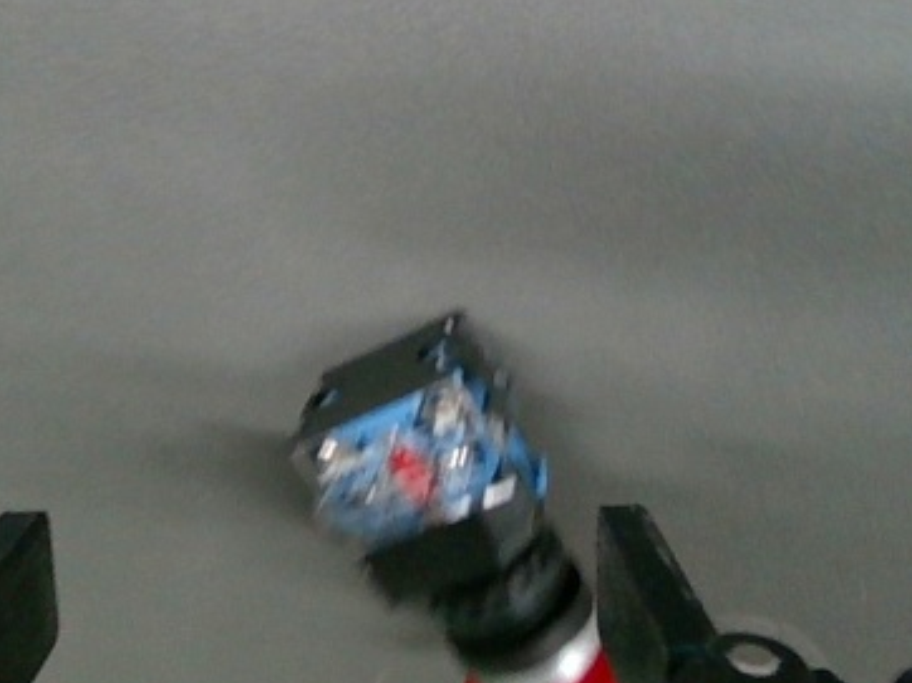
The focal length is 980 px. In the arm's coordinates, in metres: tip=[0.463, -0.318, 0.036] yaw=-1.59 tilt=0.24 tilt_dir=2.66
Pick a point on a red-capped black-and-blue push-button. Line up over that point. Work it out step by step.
Red-capped black-and-blue push-button: at (447, 530)
Spot straight below the gripper: (335, 552)
Gap right in the image ≈ 0.020 m
Gap up in the image ≈ 0.007 m
Image right, in the arm's axes = (cos(yaw), sin(yaw)) = (cos(-1.59), sin(-1.59)) = (-0.019, -1.000)
Image up, in the arm's axes = (-sin(yaw), cos(yaw)) = (1.000, -0.019)
Move = gap right × image right + gap up × image up = 0.020 × (-0.019, -1.000) + 0.007 × (1.000, -0.019) = (0.007, -0.020) m
Goal = tip + move = (0.463, -0.318) + (0.007, -0.020) = (0.470, -0.338) m
Length of the move = √(0.007² + (-0.020)²) = 0.021 m
Lined up before the move (within 0.02 m)? 0.021 ≥ 0.02, so no
